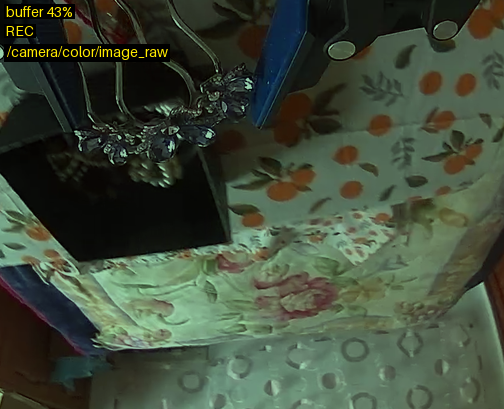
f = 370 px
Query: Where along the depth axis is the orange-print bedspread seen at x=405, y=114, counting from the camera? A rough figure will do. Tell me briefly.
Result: 265 mm, roughly.
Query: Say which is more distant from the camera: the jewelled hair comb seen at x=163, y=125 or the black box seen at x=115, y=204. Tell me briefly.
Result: The farther one is the black box.
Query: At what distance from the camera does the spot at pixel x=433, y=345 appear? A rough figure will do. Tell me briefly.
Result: Its depth is about 1847 mm.
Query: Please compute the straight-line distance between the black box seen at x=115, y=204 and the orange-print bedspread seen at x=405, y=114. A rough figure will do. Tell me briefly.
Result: Best guess: 239 mm.
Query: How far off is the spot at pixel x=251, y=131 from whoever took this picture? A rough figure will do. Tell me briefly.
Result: Maybe 266 mm.
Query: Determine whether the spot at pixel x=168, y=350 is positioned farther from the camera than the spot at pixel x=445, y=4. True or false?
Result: True.
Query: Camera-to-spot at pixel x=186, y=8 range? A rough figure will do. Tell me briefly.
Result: It's roughly 189 mm from the lens.
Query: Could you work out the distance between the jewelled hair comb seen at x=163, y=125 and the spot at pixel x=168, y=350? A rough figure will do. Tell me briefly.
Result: About 2180 mm apart.
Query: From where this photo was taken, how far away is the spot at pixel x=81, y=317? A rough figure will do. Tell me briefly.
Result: Around 1155 mm.
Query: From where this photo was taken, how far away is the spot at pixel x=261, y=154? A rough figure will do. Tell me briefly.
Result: The depth is 284 mm.
